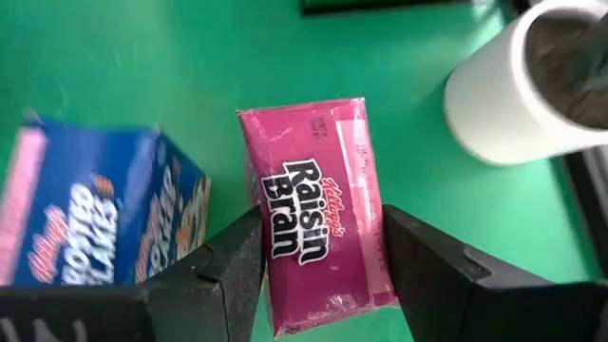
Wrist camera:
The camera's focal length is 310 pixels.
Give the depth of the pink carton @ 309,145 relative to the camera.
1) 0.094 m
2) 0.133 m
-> 1
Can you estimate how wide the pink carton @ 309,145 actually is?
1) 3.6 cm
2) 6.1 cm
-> 1
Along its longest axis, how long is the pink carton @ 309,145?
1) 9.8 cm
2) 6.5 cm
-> 2
